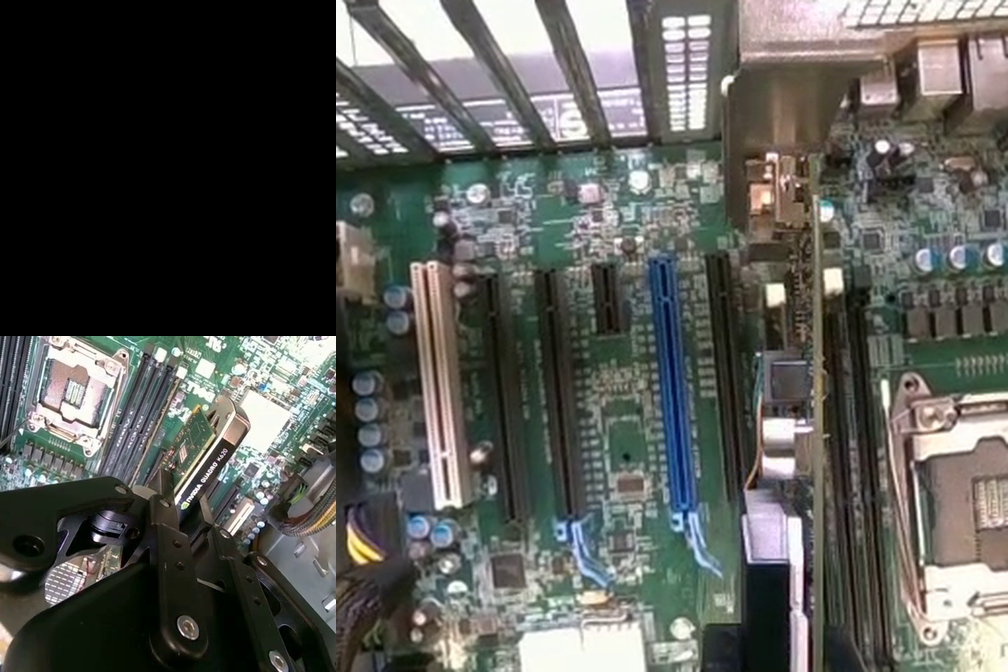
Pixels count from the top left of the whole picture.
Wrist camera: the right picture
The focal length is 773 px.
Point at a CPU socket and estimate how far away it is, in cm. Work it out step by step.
Position in the image: (985, 494)
Edge pixels: (984, 394), (1002, 611)
Size in the image = √((1002 − 984)² + (611 − 394)²) = 218 px
Physical size ≈ 8.2 cm
Distance = focal length × physical size / size in the image = 773 × 8.2 / 218 = 29.1 cm
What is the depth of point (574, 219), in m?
0.276
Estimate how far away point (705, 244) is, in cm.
27.8
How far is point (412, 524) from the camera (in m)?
0.270
